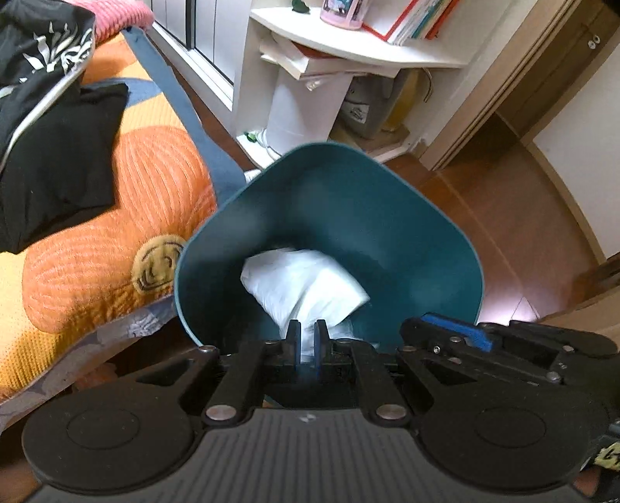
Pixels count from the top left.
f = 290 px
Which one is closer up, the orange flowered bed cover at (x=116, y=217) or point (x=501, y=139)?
The orange flowered bed cover at (x=116, y=217).
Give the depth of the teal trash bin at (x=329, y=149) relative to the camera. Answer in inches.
About 10.6 inches.
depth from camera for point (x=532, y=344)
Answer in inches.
About 4.9 inches.
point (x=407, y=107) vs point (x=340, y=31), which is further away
Point (x=407, y=107).
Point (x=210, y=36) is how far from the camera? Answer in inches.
About 28.4 inches.
